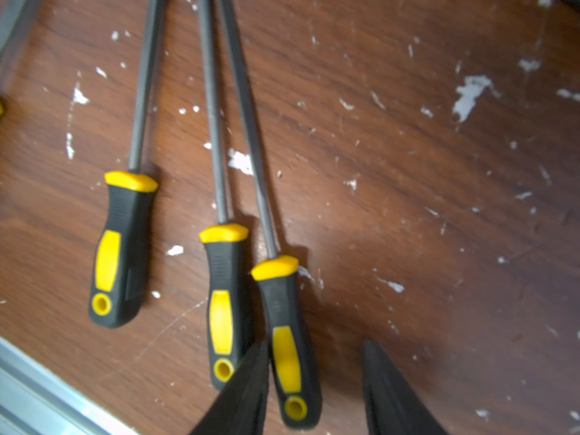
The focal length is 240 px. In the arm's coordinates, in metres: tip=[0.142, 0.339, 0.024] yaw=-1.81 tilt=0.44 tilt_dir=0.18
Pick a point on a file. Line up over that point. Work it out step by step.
File: pixel (284, 319)
Where the gripper would land: (311, 359)
Offset right in the picture ≈ -0.009 m
Offset up in the picture ≈ 0.016 m
Picture right, in the arm's axes = (cos(yaw), sin(yaw)) = (cos(-1.81), sin(-1.81)) = (-0.237, -0.972)
Picture up, in the arm's axes = (-sin(yaw), cos(yaw)) = (0.972, -0.237)
Move = offset right × picture right + offset up × picture up = -0.009 × (-0.237, -0.972) + 0.016 × (0.972, -0.237) = (0.018, 0.005) m
Target = tip + move = (0.142, 0.339) + (0.018, 0.005) = (0.160, 0.344) m
Distance to move = √(0.018² + 0.005²) = 0.019 m
Lined up to begin with (within 0.02 m)? 0.019 < 0.02, so yes
